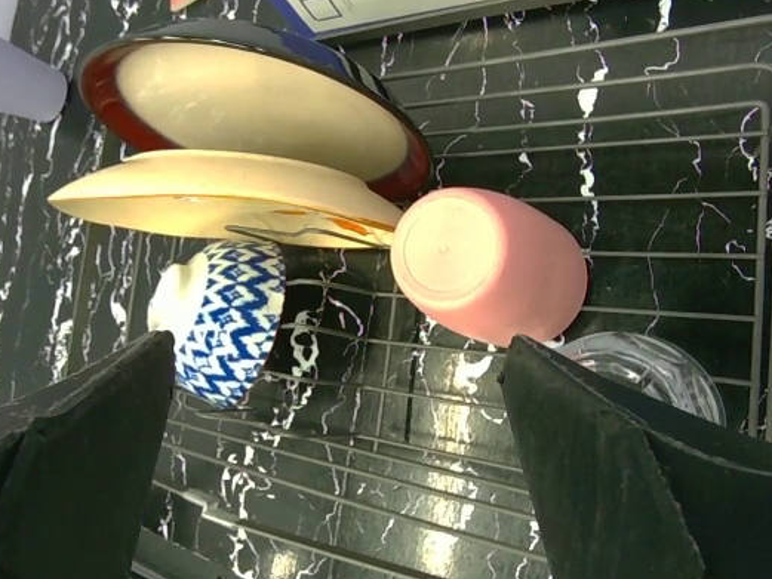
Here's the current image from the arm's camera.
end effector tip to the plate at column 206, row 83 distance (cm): 19.8
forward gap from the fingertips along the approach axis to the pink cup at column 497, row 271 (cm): 6.6
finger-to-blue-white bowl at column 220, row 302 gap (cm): 20.6
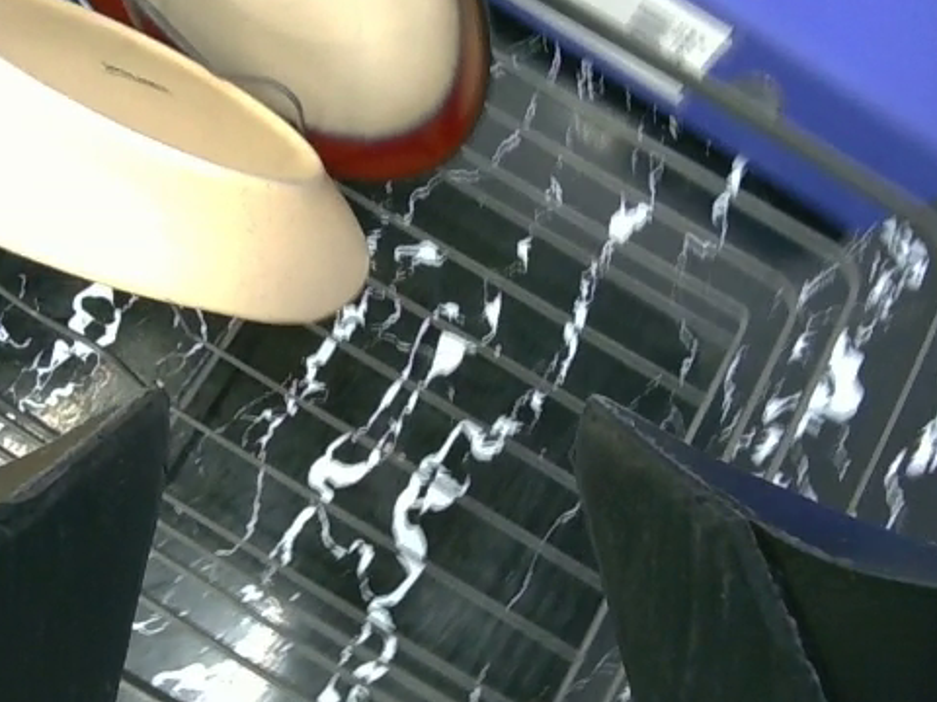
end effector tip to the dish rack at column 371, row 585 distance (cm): 20.3
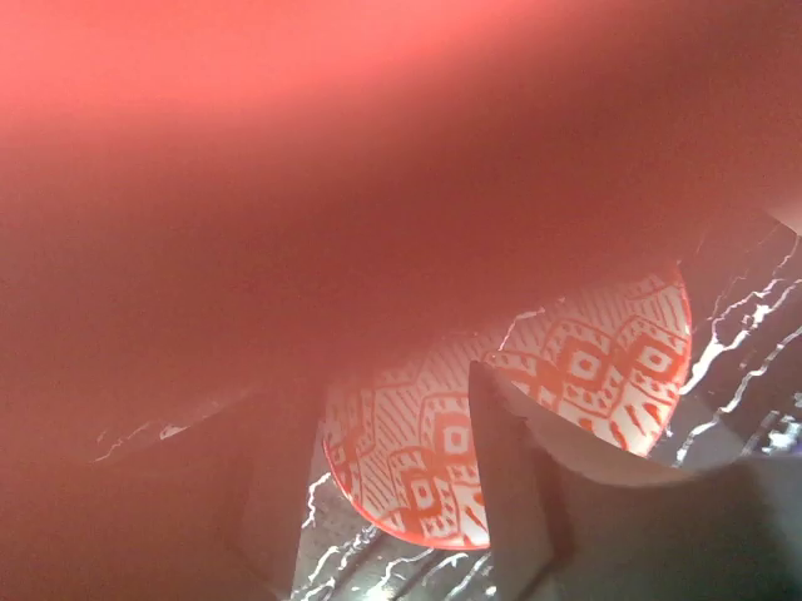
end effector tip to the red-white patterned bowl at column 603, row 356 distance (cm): 6.7
